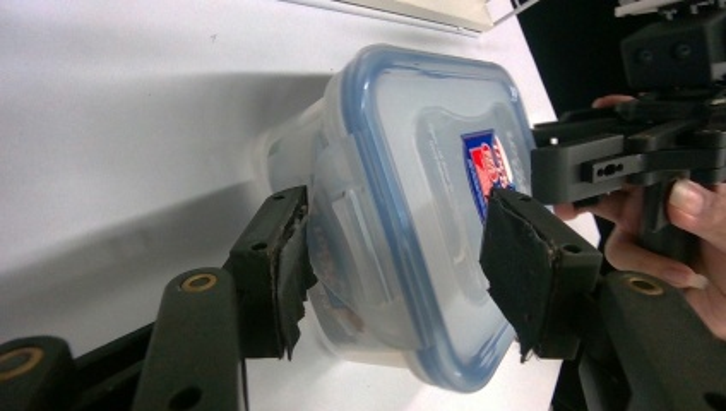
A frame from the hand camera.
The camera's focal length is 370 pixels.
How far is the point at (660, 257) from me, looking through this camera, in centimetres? 20.6cm
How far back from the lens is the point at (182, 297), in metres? 0.060m
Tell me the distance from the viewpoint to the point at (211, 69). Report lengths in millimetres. 119mm
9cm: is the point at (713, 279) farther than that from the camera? yes
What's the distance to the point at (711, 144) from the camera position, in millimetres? 152mm
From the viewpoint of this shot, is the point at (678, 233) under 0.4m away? yes
